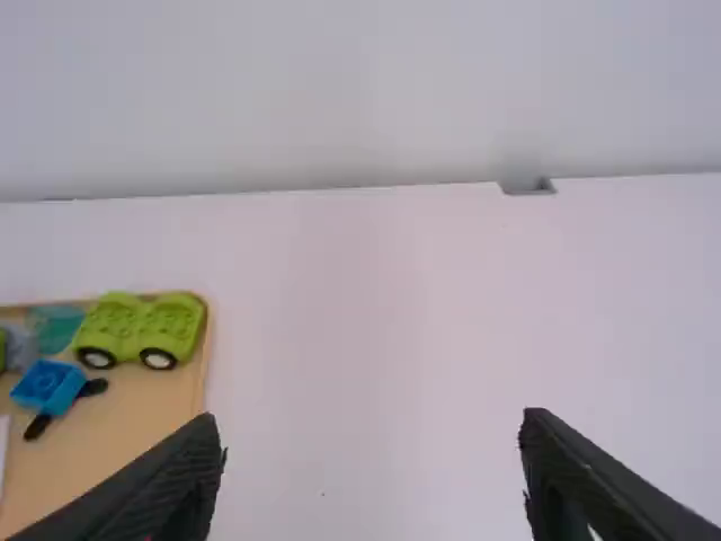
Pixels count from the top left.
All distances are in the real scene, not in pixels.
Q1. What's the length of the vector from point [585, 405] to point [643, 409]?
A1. 4.5 cm

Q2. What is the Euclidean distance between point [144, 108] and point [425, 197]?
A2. 32.4 cm

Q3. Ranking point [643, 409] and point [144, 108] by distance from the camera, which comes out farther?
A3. Point [144, 108]

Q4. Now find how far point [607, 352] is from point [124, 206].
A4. 52.4 cm

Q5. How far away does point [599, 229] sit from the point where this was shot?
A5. 48.6 cm

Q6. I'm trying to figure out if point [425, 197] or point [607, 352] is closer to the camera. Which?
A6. Point [607, 352]

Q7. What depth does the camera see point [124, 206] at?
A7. 50.3 cm

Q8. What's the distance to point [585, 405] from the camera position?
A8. 33.9 cm

